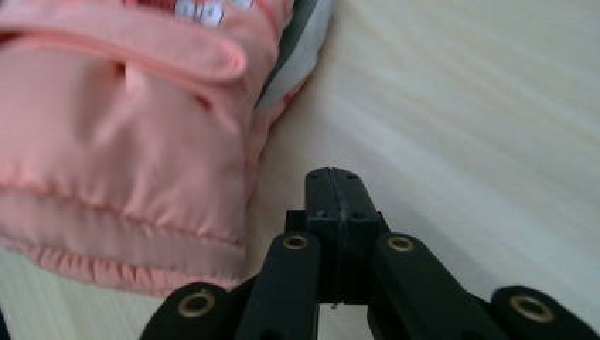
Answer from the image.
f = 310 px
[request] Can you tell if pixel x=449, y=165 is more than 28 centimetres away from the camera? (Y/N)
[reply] N
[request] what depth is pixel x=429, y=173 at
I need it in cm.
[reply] 14.2
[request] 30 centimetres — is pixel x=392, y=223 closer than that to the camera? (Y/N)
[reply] Y
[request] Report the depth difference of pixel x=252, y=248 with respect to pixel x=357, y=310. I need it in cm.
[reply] 3.7
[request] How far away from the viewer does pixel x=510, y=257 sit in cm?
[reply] 12.3
